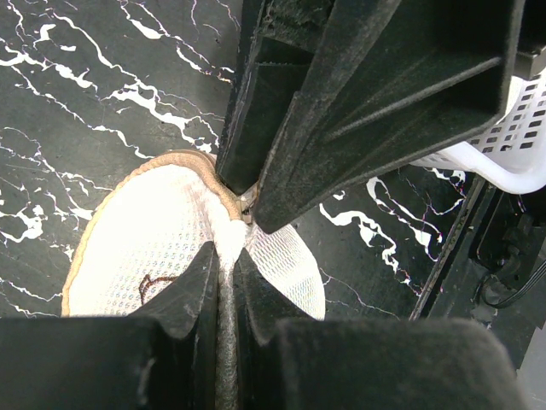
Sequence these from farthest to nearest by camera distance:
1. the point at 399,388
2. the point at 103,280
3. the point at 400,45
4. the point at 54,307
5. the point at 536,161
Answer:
the point at 536,161
the point at 54,307
the point at 103,280
the point at 400,45
the point at 399,388

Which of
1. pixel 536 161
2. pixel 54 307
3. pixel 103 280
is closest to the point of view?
pixel 103 280

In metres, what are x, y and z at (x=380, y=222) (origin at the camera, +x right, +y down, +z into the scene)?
(0.099, 0.016, 0.356)

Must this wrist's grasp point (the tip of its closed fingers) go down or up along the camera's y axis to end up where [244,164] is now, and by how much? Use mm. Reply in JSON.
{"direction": "up", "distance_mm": 34}

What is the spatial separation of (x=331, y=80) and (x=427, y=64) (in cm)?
3.3

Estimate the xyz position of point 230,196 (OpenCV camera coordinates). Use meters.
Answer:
(-0.016, -0.003, 0.133)

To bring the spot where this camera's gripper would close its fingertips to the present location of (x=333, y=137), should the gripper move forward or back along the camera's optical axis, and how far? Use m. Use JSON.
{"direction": "back", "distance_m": 0.040}

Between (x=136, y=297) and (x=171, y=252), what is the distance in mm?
28

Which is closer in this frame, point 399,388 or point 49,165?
point 399,388

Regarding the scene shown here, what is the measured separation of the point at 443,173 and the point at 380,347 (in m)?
0.393

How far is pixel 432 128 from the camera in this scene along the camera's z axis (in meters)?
0.119

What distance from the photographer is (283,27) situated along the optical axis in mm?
102

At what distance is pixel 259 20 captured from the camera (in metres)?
0.107

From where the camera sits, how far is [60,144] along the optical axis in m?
0.262

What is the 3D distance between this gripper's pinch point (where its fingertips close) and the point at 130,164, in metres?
0.169

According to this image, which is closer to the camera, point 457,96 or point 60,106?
point 457,96

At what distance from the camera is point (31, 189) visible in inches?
9.90

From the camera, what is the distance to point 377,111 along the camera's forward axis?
0.346ft

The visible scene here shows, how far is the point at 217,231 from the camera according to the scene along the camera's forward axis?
13.0 cm

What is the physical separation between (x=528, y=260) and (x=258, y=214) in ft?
1.298

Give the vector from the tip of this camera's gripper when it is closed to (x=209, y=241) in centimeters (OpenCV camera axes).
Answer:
(-0.6, -0.6, -0.7)

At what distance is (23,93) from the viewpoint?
257 mm

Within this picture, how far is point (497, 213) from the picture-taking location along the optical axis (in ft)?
1.312

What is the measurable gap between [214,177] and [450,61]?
3.32 inches

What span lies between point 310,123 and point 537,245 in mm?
416

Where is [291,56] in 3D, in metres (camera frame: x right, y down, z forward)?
(0.005, -0.041, 0.104)

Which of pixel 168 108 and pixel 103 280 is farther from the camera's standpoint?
pixel 168 108
